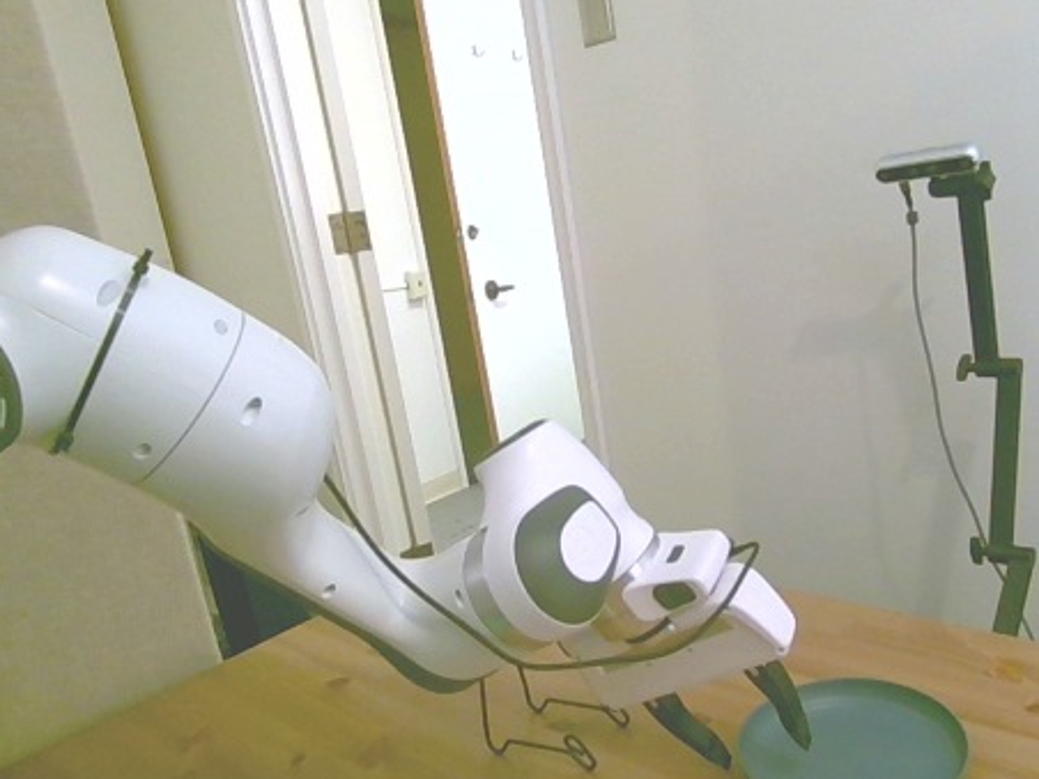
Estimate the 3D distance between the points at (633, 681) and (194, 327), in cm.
46.1
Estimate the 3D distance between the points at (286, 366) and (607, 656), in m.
0.39
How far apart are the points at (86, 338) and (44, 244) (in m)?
0.05
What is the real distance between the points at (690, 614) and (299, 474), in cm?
31.8
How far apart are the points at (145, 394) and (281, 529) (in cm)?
11.9
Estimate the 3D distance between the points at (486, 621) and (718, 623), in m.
0.19
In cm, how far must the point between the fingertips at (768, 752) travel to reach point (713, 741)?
4.9
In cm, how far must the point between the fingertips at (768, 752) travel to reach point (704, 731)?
5.7
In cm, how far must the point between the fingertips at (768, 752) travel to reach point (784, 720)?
5.9
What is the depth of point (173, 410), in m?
0.44
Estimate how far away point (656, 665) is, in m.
0.74
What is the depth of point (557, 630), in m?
0.60
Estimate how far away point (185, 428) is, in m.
0.45
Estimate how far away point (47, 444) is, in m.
0.43
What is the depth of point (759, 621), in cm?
67.1
